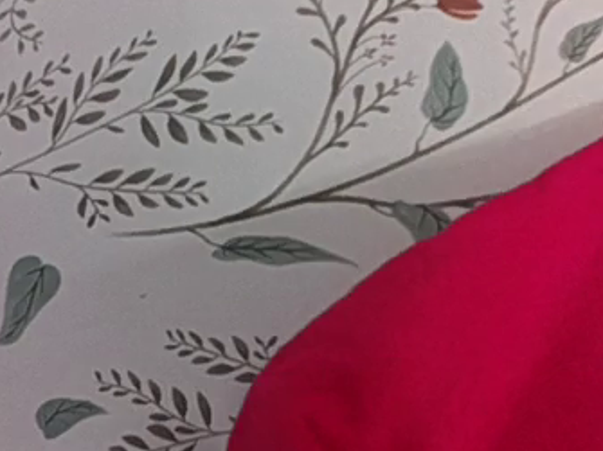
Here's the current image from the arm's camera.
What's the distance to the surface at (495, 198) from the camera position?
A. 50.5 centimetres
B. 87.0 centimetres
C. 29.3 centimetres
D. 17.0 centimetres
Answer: D. 17.0 centimetres
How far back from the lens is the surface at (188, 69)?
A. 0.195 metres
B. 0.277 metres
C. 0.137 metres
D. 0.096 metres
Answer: A. 0.195 metres
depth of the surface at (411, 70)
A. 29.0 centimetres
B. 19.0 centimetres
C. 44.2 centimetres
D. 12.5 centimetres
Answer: B. 19.0 centimetres
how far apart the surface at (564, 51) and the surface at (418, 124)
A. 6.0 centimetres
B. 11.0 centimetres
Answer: A. 6.0 centimetres
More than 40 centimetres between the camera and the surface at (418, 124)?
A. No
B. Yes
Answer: A. No
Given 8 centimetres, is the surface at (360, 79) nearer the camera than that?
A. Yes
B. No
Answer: B. No
